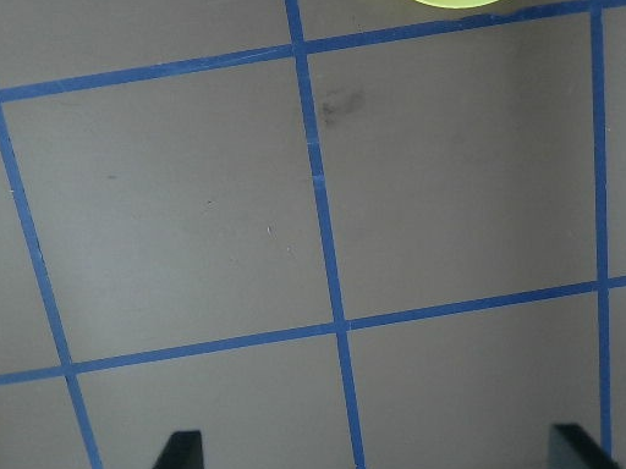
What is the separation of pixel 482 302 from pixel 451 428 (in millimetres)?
129

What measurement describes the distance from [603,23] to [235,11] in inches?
11.44

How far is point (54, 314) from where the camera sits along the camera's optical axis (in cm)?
49.6

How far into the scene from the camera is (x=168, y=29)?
0.437 metres

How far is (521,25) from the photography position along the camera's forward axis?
0.440 metres

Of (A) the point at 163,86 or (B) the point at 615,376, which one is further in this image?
(B) the point at 615,376

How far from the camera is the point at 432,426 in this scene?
53.3 cm

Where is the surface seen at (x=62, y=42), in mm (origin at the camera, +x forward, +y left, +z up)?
(438, 192, 148)

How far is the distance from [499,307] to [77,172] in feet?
1.240

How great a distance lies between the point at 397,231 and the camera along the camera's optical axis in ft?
1.581

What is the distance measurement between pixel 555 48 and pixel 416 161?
0.142m

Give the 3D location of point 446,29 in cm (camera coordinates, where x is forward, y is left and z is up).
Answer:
(44.0, -10.5, 16.1)

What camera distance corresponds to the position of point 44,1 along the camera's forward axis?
431mm

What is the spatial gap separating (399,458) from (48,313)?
1.139ft

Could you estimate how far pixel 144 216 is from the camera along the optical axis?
47.5 cm

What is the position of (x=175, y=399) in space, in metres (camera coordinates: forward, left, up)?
(0.520, 0.125, -0.151)

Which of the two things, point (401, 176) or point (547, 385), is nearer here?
point (401, 176)

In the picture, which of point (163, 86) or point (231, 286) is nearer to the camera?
point (163, 86)

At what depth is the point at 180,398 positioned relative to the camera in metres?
0.520

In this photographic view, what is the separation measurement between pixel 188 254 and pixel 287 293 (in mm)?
91

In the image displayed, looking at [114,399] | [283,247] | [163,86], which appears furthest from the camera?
[114,399]

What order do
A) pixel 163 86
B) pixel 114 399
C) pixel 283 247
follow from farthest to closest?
1. pixel 114 399
2. pixel 283 247
3. pixel 163 86

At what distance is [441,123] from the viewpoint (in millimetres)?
459
